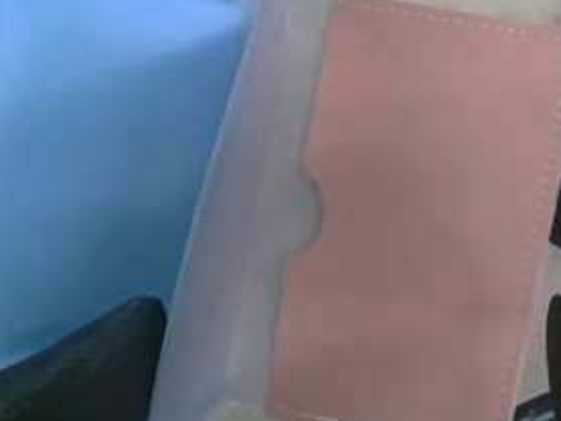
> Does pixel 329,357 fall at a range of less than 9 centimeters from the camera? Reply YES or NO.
NO
